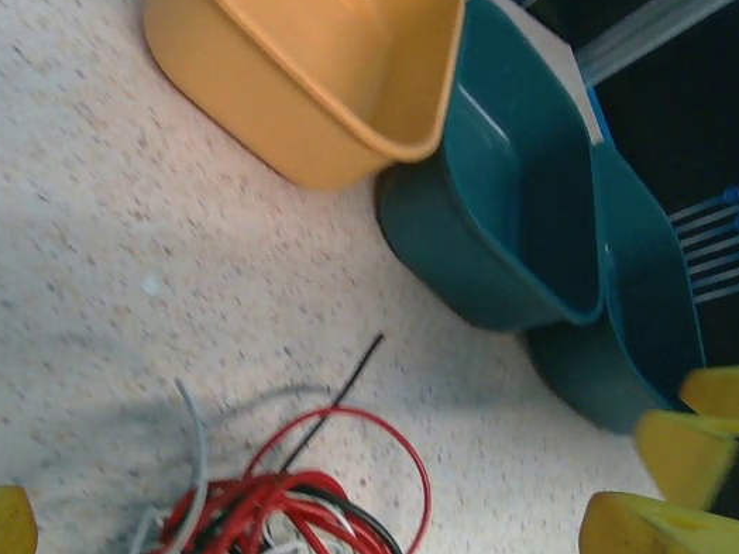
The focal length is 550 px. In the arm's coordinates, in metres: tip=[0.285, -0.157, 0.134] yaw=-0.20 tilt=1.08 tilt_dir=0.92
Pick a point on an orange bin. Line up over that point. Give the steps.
Orange bin: pixel (361, 99)
Where the gripper would land: (70, 546)
Offset right in the image ≈ 0.136 m
Offset up in the image ≈ 0.285 m
Image right, in the arm's axes = (cos(yaw), sin(yaw)) = (cos(-0.20), sin(-0.20)) = (0.980, -0.199)
Image up, in the arm's axes = (-sin(yaw), cos(yaw)) = (0.199, 0.980)
Move = offset right × image right + offset up × image up = 0.136 × (0.980, -0.199) + 0.285 × (0.199, 0.980) = (0.190, 0.252) m
Goal = tip + move = (0.285, -0.157) + (0.190, 0.252) = (0.475, 0.095) m
Length of the move = √(0.190² + 0.252²) = 0.316 m
Lined up already (within 0.02 m)? 0.316 ≥ 0.02, so no
